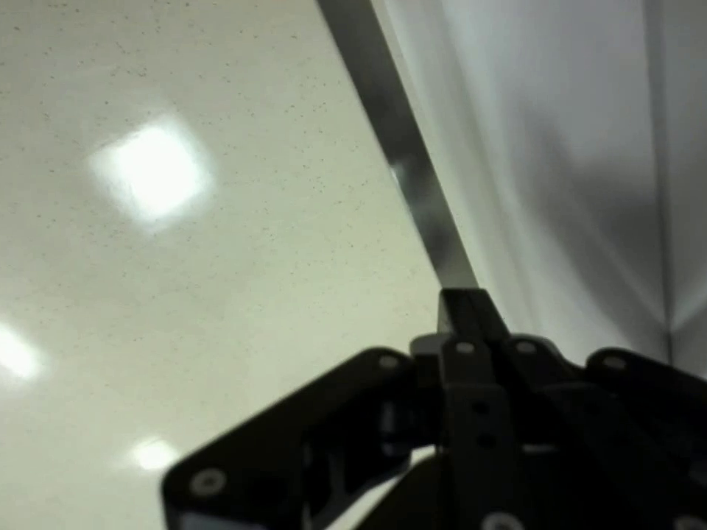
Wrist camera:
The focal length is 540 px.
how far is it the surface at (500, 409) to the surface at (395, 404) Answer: About 2.8 cm.
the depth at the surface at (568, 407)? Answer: About 9.7 cm.
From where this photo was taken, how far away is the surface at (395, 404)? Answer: About 11.8 cm.
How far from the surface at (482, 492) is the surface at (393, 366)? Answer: About 4.6 cm.
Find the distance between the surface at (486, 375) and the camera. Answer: About 11.6 cm.
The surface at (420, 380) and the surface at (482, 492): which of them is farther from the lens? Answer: The surface at (420, 380).
